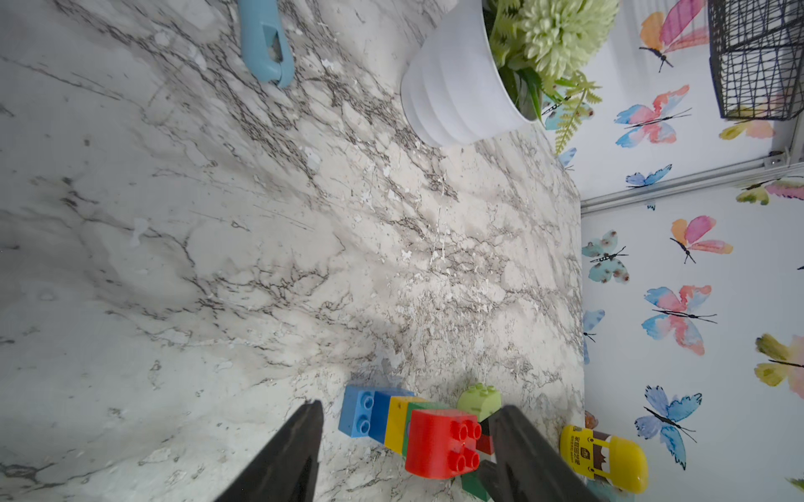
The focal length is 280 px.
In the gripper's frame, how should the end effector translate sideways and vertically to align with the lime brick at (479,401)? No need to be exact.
Right: 8 cm, down: 19 cm.
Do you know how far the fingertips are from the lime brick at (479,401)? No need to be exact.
About 26 cm.
